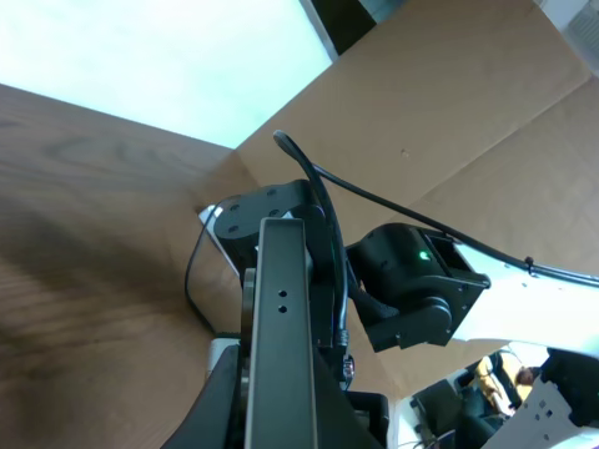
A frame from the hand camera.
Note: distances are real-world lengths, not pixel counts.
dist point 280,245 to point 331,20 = 1038 millimetres
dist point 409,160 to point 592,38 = 2992 millimetres
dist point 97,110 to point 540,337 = 679 millimetres
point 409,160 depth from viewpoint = 1031 millimetres
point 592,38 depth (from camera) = 3032 millimetres
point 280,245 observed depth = 108 millimetres
